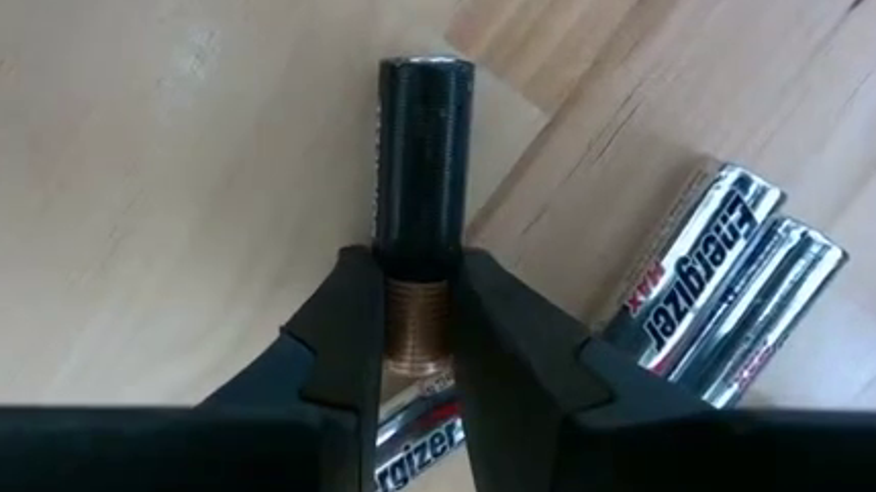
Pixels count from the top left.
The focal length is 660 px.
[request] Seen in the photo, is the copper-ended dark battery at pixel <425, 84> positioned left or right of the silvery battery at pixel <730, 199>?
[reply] left
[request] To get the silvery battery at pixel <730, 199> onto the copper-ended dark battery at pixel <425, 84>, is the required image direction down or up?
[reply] up
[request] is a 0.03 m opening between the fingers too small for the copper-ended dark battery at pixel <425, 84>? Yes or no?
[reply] no
